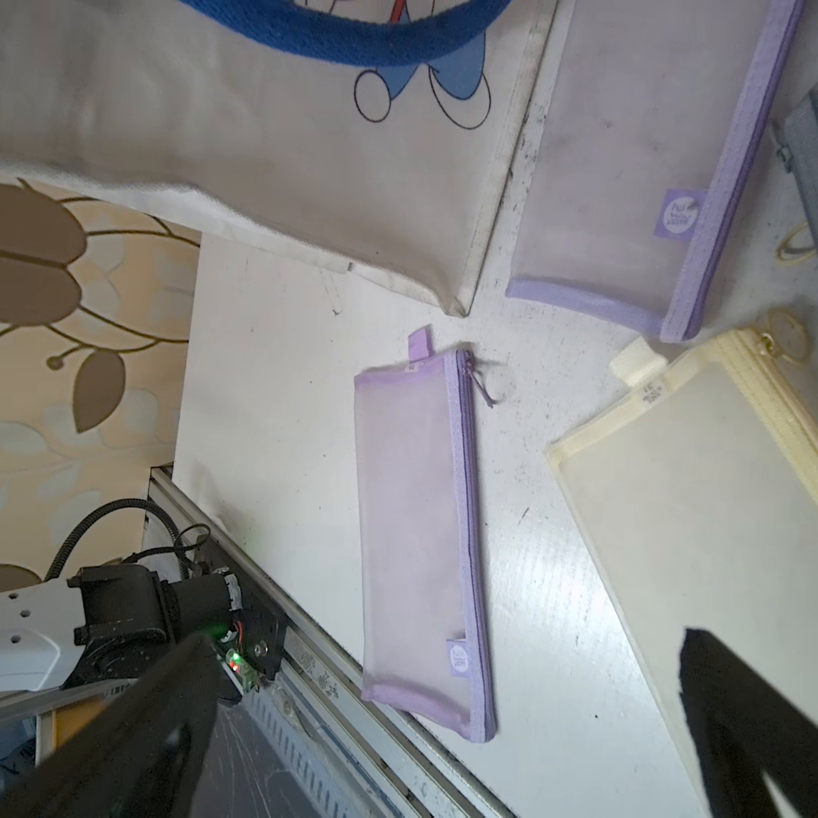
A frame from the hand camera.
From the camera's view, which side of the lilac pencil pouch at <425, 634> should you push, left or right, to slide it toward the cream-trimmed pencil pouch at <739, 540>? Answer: left
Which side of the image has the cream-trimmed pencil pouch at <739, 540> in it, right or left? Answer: right
